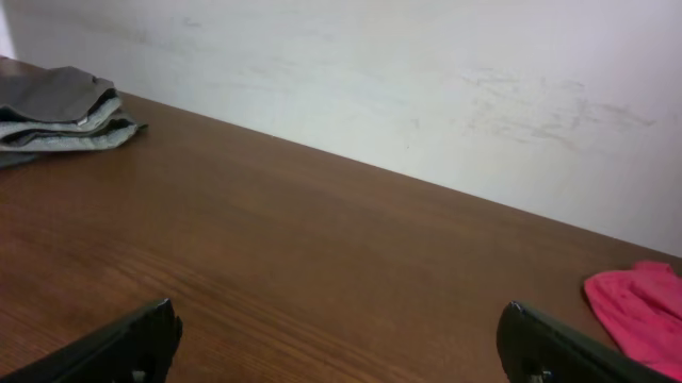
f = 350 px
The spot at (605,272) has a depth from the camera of 43.5 cm.
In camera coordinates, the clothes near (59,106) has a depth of 50.9 cm.
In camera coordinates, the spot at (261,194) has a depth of 48.9 cm.
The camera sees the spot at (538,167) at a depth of 56.0 cm.
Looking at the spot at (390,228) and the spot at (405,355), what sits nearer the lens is the spot at (405,355).
